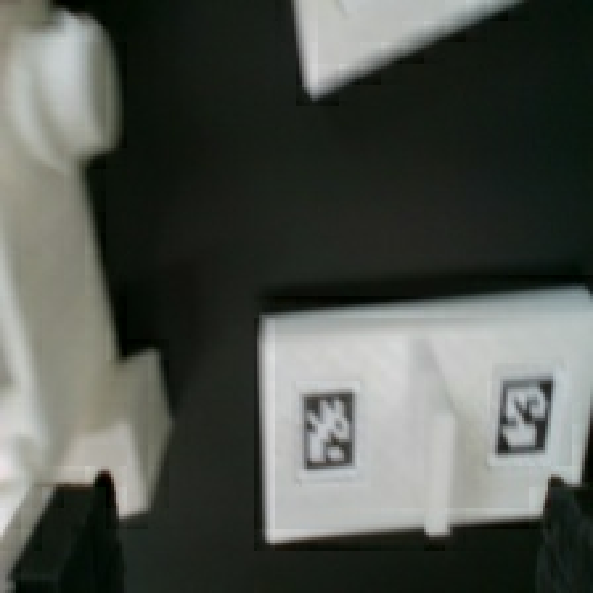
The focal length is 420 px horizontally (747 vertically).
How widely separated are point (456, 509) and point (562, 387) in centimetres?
4.8

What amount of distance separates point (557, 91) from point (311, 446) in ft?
0.38

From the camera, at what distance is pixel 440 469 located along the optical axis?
155 millimetres

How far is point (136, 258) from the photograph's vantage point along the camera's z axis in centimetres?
15.7

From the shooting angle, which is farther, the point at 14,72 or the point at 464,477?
the point at 464,477

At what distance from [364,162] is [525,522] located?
122 millimetres

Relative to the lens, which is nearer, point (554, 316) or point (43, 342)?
point (43, 342)

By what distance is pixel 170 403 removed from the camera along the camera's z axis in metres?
0.17

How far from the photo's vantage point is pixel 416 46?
0.14 metres

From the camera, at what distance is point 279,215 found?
0.15 meters

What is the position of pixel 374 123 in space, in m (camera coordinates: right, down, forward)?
(0.026, -0.034, 0.149)

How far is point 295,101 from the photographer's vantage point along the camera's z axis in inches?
5.78

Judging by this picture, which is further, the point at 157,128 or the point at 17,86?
the point at 157,128

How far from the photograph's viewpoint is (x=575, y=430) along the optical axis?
0.17 metres

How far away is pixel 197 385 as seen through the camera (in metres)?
0.17

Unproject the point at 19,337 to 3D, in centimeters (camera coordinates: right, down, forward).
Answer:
(-7.5, 0.7, 11.2)

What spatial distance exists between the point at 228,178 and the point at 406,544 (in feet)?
0.40

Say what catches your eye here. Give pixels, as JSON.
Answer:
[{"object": "cabinet", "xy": [59, 266]}]
